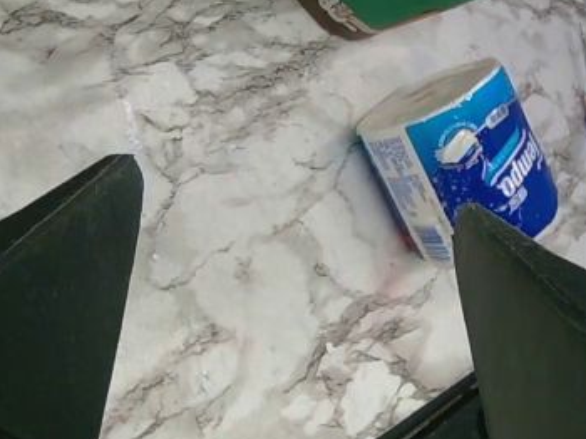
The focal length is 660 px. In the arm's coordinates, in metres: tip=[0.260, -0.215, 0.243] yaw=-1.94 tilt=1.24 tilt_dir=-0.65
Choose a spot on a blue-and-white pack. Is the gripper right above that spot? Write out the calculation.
Blue-and-white pack: pixel (447, 141)
Where the gripper would land: (10, 269)
Offset right in the picture ≈ 0.223 m
Offset up in the picture ≈ 0.083 m
Picture right, in the arm's axes = (cos(yaw), sin(yaw)) = (cos(-1.94), sin(-1.94)) = (-0.361, -0.933)
Picture up, in the arm's axes = (-sin(yaw), cos(yaw)) = (0.933, -0.361)
Move = offset right × picture right + offset up × picture up = 0.223 × (-0.361, -0.933) + 0.083 × (0.933, -0.361) = (-0.003, -0.238) m
Goal = tip + move = (0.260, -0.215) + (-0.003, -0.238) = (0.257, -0.453) m
Distance to move = √((-0.003)² + (-0.238)²) = 0.238 m
Lined up (within 0.02 m)? 0.238 ≥ 0.02, so no
